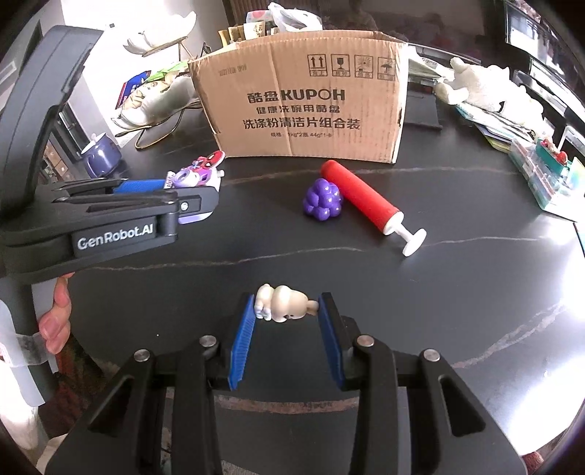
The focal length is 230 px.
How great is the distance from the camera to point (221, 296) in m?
0.183

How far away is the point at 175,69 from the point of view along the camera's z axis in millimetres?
332

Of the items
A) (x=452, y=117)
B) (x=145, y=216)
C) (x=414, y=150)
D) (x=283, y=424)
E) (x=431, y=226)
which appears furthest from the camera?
(x=452, y=117)

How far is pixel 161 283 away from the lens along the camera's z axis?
20.0cm

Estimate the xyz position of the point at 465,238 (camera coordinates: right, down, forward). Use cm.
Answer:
(17.8, 0.1, 17.1)

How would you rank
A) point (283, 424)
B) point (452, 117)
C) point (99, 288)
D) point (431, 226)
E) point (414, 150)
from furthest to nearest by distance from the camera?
point (452, 117) → point (414, 150) → point (99, 288) → point (431, 226) → point (283, 424)

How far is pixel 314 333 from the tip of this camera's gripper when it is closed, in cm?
4.6

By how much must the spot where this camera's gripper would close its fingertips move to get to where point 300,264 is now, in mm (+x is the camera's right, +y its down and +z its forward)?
(11, -14, 60)

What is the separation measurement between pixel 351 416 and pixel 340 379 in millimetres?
93

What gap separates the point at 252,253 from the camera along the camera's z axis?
7.99 inches

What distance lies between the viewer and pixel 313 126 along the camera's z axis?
0.744ft

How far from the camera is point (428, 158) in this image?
243 mm

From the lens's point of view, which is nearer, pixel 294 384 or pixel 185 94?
pixel 294 384

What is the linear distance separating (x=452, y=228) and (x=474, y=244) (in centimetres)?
3.1

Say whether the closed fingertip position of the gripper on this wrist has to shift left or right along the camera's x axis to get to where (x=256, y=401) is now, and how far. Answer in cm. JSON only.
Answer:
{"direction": "left", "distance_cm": 2.3}

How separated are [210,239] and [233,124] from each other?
0.473 ft

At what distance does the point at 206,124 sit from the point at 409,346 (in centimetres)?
48.9

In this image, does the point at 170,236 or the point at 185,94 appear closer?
the point at 170,236

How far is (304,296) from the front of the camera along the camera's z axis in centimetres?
11.6

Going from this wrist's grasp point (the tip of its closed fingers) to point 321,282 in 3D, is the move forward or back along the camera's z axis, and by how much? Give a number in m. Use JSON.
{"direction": "forward", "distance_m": 0.047}

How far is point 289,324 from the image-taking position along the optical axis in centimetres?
16.1

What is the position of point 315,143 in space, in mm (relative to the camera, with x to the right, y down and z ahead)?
(34, -112, 247)

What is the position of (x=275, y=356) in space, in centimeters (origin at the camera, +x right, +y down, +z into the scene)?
(-0.8, 8.6, 14.8)

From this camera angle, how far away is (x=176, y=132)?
42.0 cm

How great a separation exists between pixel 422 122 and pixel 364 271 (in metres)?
0.293

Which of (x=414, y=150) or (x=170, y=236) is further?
(x=414, y=150)
